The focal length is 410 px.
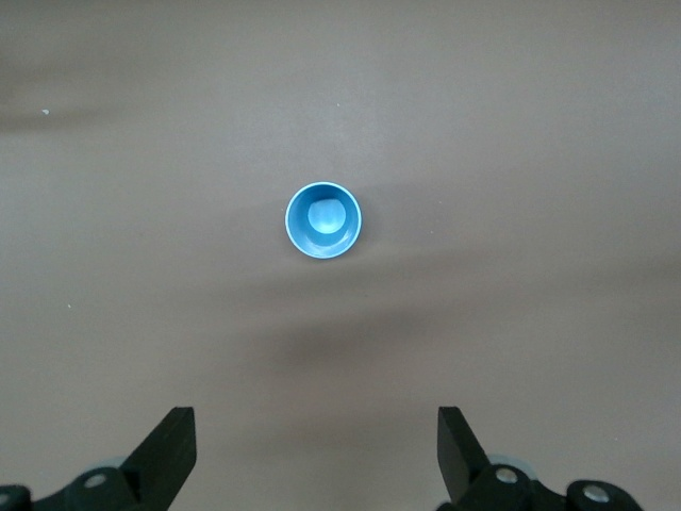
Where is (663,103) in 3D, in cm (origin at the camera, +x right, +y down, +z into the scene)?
(40.1, -19.6, 51.4)

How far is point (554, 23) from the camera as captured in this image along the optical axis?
49.8 cm

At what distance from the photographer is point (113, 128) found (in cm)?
51.3

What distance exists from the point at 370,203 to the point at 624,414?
1.540 ft

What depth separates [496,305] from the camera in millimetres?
554

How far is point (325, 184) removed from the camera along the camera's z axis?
1.479ft

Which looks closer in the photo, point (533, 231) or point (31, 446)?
point (533, 231)

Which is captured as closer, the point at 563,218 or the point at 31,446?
the point at 563,218

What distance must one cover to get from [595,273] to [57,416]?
76.6cm

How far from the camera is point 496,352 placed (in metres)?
0.56

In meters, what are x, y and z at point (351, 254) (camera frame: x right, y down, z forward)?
(0.010, -0.007, 0.542)

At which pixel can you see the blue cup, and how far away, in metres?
[324, 221], 0.530 metres

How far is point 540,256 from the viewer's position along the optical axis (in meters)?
0.54

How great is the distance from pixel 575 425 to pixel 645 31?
0.52 m

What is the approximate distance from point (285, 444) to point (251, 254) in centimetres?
27.5

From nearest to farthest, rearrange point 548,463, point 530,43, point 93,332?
1. point 530,43
2. point 93,332
3. point 548,463

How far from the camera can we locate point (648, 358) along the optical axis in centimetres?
56.9

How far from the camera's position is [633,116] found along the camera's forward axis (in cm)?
51.6
